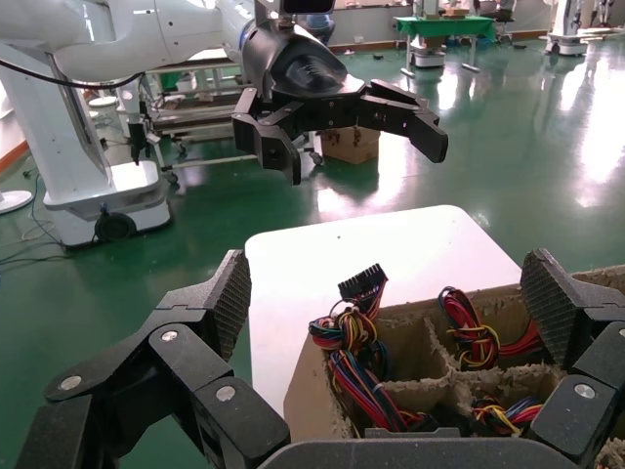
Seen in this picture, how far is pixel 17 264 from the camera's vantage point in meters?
2.348

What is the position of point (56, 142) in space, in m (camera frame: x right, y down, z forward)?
(-1.102, -0.400, 1.957)

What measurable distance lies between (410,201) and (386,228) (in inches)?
63.73

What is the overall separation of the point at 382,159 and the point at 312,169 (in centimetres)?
53.1

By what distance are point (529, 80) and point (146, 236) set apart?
442.3cm

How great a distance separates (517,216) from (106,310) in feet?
7.135

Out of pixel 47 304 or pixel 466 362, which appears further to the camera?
pixel 47 304

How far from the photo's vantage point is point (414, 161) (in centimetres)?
308.9

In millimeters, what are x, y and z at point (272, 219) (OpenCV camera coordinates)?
(-227, -90, 2573)

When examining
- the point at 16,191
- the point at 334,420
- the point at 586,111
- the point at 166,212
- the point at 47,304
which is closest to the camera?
the point at 334,420

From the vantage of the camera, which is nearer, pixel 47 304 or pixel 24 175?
pixel 47 304

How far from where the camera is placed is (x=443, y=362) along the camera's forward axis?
1.250 ft

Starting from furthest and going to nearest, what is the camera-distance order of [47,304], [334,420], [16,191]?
[16,191] → [47,304] → [334,420]

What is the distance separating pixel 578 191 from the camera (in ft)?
8.306

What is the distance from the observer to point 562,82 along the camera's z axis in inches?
177.77

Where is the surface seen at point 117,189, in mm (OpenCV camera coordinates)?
(-931, -219, 2151)

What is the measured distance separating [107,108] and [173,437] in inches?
129.42

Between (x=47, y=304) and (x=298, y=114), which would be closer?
(x=298, y=114)

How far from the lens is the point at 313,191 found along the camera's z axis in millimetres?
2824

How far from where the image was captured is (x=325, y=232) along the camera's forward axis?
1.061 metres

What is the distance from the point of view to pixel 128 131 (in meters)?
2.117

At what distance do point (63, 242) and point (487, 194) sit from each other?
2.400m

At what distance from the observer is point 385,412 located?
1.112 ft
